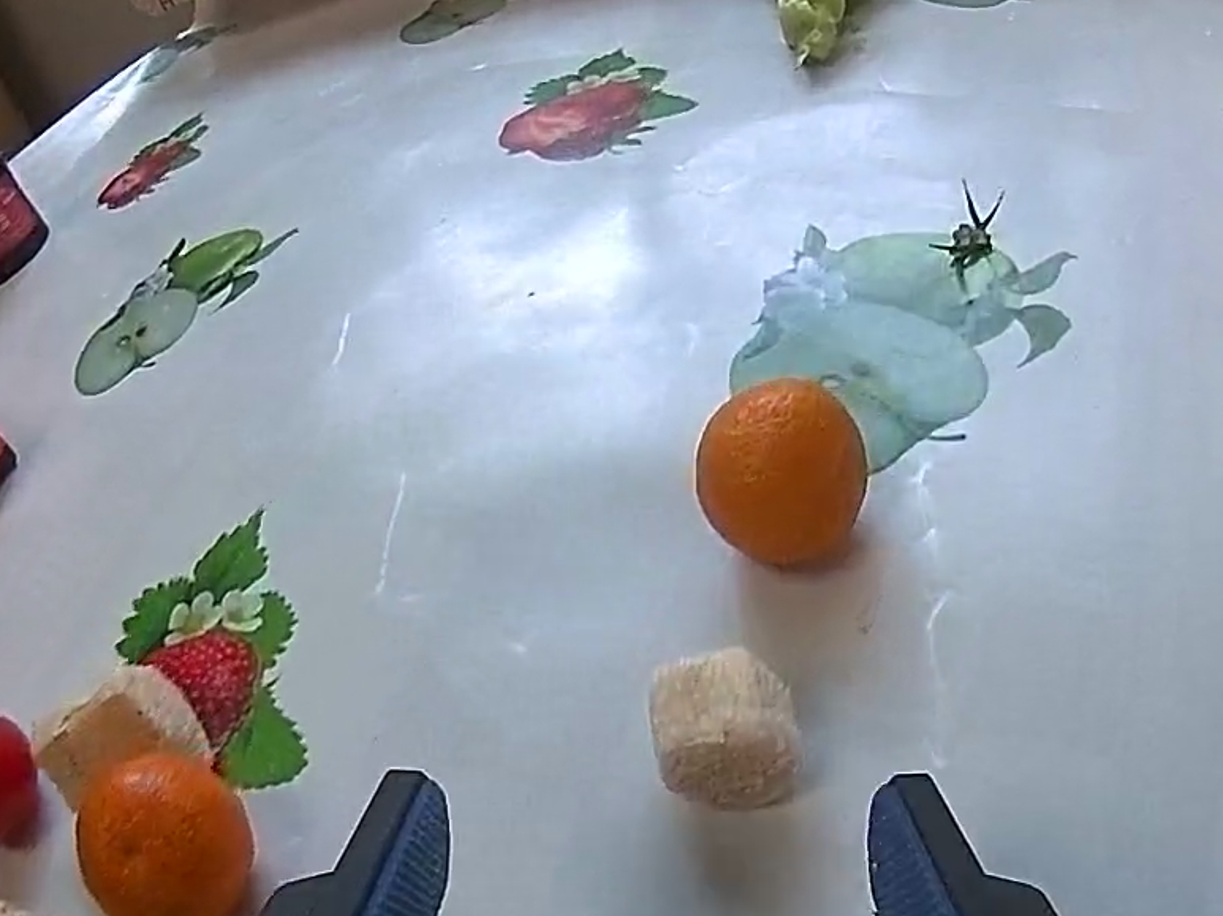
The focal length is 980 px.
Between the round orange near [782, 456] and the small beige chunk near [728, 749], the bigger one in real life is the round orange.
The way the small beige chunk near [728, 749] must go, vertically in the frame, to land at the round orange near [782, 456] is up.
